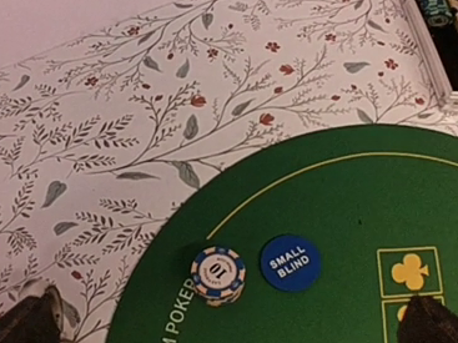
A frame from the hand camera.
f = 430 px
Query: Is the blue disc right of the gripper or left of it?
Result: right
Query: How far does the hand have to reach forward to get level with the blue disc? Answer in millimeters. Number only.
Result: 183
